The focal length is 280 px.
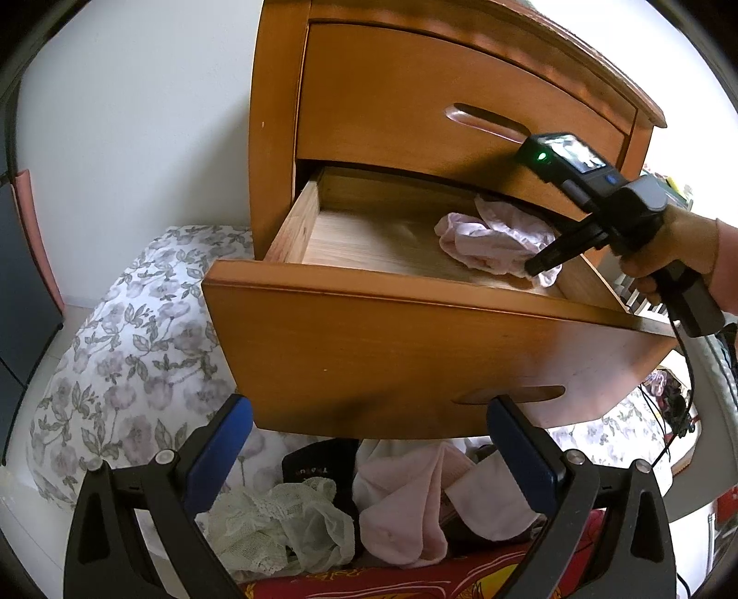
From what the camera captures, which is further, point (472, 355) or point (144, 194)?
point (144, 194)

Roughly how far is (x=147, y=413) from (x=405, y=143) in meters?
0.460

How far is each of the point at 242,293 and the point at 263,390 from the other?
0.075 meters

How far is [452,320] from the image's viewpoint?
121mm

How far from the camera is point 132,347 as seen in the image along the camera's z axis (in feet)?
1.163

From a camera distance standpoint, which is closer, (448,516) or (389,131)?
(448,516)

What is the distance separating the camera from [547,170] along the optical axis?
6.42 inches

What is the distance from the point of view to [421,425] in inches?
7.74

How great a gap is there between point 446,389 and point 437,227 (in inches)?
9.66

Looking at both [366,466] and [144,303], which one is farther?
[144,303]

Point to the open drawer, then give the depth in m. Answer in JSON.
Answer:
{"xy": [414, 341], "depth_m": 0.130}

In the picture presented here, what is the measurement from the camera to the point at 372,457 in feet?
0.811

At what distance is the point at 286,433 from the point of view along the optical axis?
318 mm

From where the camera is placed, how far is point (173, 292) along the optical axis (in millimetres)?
458

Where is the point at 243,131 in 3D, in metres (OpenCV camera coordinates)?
(-0.294, -0.438, 0.513)

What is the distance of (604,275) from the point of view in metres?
0.765

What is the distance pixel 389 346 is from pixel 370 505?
7.39 inches

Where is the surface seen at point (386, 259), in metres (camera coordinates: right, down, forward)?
(0.021, -0.065, 0.312)
